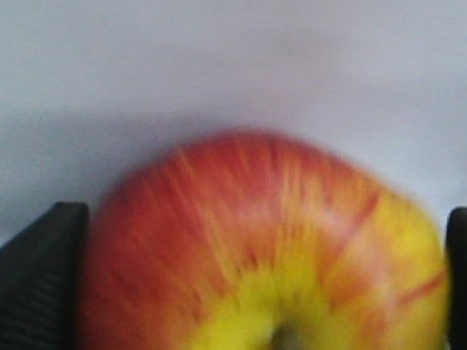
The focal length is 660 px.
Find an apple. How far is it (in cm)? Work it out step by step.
Pixel: (263, 286)
Edge pixels: (80, 280), (448, 280)
Apparent span = 448 − 80 = 368 px
True span ≈ 5.8 cm
Distance = focal length × true span ÷ apparent span = 660 × 5.8 ÷ 368 = 10.4 cm
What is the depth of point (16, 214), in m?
0.16
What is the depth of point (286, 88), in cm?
15.0
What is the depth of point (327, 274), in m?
0.10
